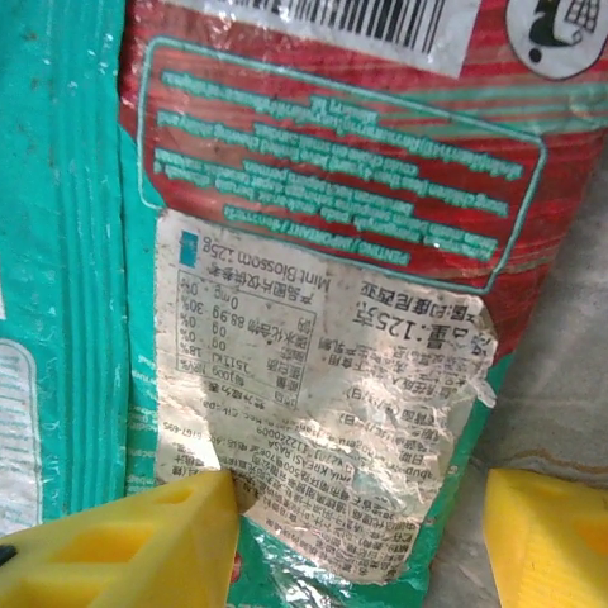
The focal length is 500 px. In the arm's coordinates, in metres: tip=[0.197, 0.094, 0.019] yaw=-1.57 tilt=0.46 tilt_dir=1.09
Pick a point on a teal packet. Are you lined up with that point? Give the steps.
Teal packet: at (39, 351)
Going straight down, the gripper lands at: (363, 491)
Error right in the picture ≈ -0.060 m
Error up in the picture ≈ 0.026 m
Picture right, in the arm's axes = (cos(yaw), sin(yaw)) = (cos(-1.57), sin(-1.57)) = (0.001, -1.000)
Picture up, in the arm's axes = (-sin(yaw), cos(yaw)) = (1.000, 0.001)
Move = error right × picture right + error up × picture up = -0.060 × (0.001, -1.000) + 0.026 × (1.000, 0.001) = (0.026, 0.060) m
Goal = tip + move = (0.197, 0.094) + (0.026, 0.060) = (0.223, 0.154) m
Length of the move = √(0.026² + 0.060²) = 0.065 m
Lined up (within 0.02 m)? 0.065 ≥ 0.02, so no
